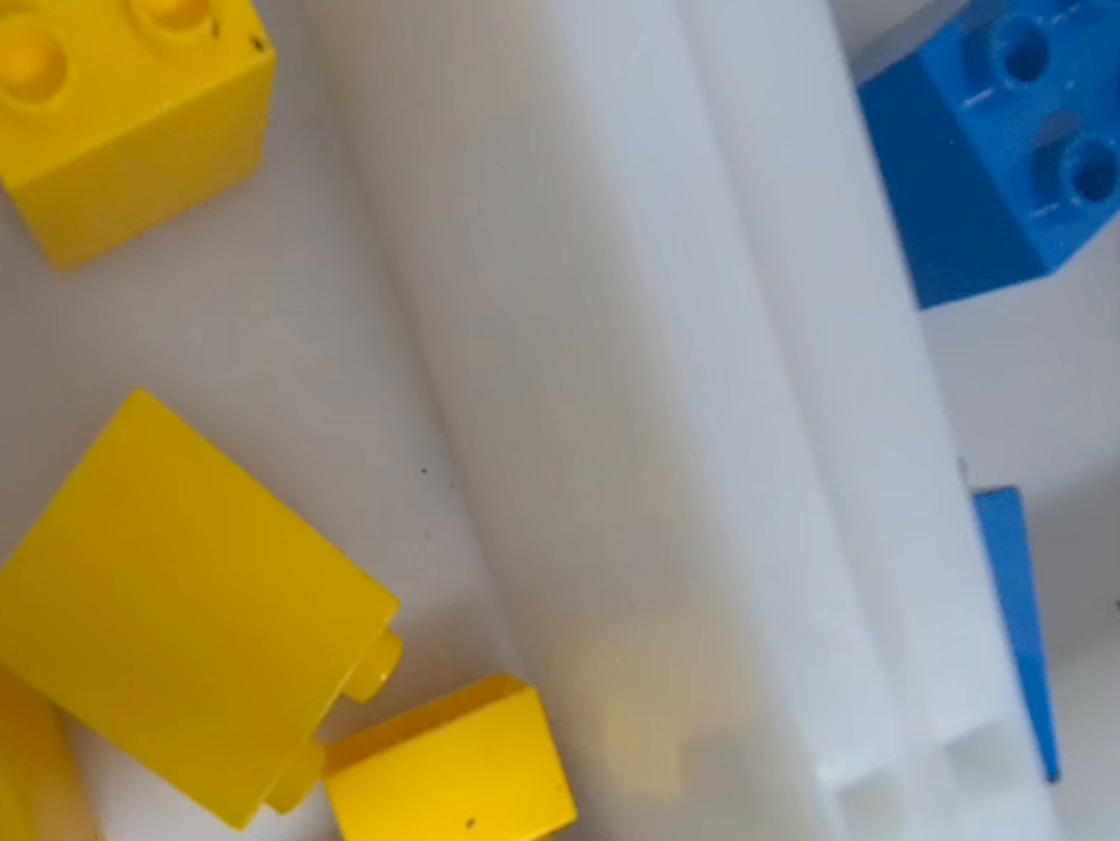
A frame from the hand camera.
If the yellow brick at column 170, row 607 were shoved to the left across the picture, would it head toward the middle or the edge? the edge
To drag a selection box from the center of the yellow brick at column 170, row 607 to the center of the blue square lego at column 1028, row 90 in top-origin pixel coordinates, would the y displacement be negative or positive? negative
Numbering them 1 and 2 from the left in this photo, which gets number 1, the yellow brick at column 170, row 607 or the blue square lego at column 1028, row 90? the yellow brick
